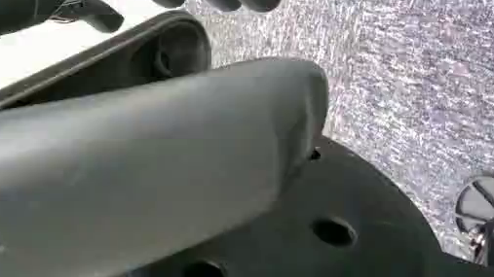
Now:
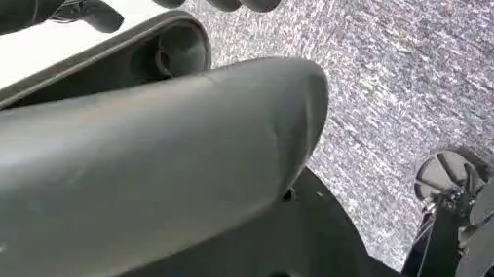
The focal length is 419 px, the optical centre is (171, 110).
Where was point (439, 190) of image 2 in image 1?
[484, 221]
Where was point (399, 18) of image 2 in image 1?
[401, 53]
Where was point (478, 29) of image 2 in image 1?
[483, 49]
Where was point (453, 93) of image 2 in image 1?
[473, 117]
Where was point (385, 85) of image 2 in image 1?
[401, 120]
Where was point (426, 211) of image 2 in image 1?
[475, 244]
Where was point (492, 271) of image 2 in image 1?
out of view
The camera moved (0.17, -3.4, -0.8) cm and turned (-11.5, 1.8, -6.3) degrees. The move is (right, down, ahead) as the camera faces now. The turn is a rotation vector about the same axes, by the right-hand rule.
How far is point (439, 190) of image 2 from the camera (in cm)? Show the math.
Same point in image 1: (484, 221)
Lens distortion: too large to triangulate
Depth by eye ≈ 54.5 cm
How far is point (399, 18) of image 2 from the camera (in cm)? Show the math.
Same point in image 1: (401, 53)
Lens distortion: small
Without the rotation = (401, 53) rotated by (11.5, -1.8, 6.3) degrees = (403, -8)
Shift in y = -8 - 18 = -26 px
Pixels from centre = -8 - 110 = -118 px
Depth = (focal length × move down - pixels from centre × move ahead) / shift = (419 × (-3.4) - (-118) × (-0.8)) / (-26) = (-1424.6 - 94.4) / (-26) = -1519 / (-26) = 58.4 cm
